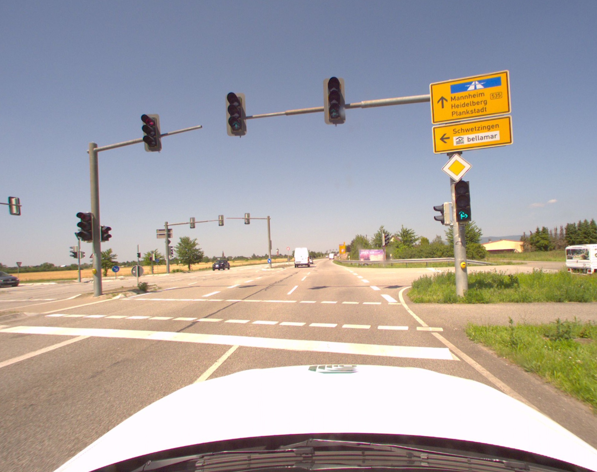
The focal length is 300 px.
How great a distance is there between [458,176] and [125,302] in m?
12.0

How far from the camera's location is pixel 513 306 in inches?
274

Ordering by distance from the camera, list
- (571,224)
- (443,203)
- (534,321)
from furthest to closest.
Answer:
(571,224), (443,203), (534,321)

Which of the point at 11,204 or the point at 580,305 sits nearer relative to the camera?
the point at 580,305

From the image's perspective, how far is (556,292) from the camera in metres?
7.52

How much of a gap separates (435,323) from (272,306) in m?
4.66

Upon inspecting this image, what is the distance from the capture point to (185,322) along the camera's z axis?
720 centimetres

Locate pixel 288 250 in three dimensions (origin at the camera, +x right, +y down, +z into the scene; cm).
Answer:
(-149, 264, 5546)

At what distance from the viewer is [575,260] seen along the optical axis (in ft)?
40.6

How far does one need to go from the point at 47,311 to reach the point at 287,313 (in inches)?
311

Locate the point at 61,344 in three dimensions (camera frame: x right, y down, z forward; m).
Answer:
(-4.22, 1.94, 5.72)

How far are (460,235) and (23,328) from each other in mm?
40103

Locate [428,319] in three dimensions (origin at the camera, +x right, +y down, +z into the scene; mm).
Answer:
(2835, 1798, 6109)

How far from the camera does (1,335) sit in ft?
22.5

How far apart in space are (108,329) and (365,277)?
13.1 metres

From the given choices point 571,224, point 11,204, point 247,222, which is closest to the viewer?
point 11,204

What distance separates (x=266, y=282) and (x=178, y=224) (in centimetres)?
2626

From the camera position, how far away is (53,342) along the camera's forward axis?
592cm

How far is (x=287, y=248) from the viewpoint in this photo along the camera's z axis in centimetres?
5510

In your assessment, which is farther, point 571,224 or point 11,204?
point 571,224

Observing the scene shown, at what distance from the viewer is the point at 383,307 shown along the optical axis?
309 inches

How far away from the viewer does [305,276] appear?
806 inches

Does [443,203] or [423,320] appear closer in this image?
[423,320]
